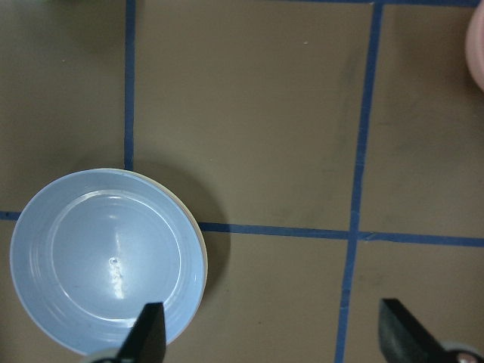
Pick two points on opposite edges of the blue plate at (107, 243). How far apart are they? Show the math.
Physical size ≈ 21.0 cm
Edges: (11, 273), (204, 245)
Size in pixels = √((204 − 11)² + (273 − 245)²) = 195 px
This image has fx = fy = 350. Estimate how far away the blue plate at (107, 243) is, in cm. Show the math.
Depth = focal length × physical size / size in pixels = 350 × 21.0 / 195 = 37.7 cm
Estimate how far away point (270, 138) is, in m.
0.379
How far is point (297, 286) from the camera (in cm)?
40.2
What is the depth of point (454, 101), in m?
0.363
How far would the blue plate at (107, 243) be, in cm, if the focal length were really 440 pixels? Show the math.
Depth = focal length × physical size / size in pixels = 440 × 21.0 / 195 = 47.4 cm
